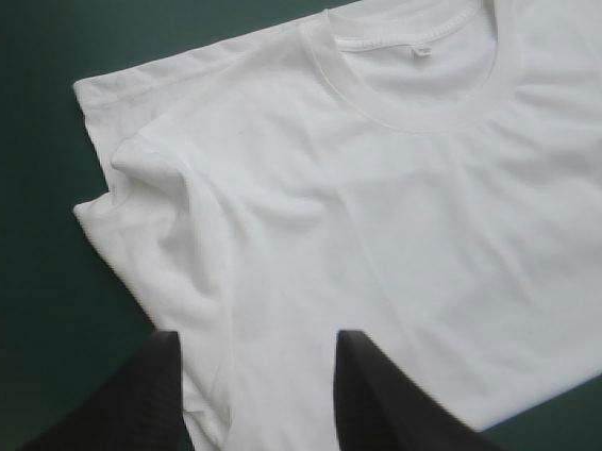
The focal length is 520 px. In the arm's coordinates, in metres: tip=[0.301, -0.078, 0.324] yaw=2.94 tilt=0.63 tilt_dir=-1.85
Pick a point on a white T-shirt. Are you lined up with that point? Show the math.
White T-shirt: pixel (385, 176)
Spot straight below the gripper: (240, 370)
Error right in the picture ≈ 0.109 m
Error up in the picture ≈ 0.136 m
Picture right, in the arm's axes = (cos(yaw), sin(yaw)) = (cos(2.94), sin(2.94)) = (-0.980, 0.200)
Picture up, in the arm's axes = (-sin(yaw), cos(yaw)) = (-0.200, -0.980)
Move = error right × picture right + error up × picture up = 0.109 × (-0.980, 0.200) + 0.136 × (-0.200, -0.980) = (-0.134, -0.111) m
New position = tip + move = (0.301, -0.078) + (-0.134, -0.111) = (0.167, -0.189) m
Length of the move = √((-0.134)² + (-0.111)²) = 0.174 m
Lined up (within 0.02 m)? 0.174 ≥ 0.02, so no
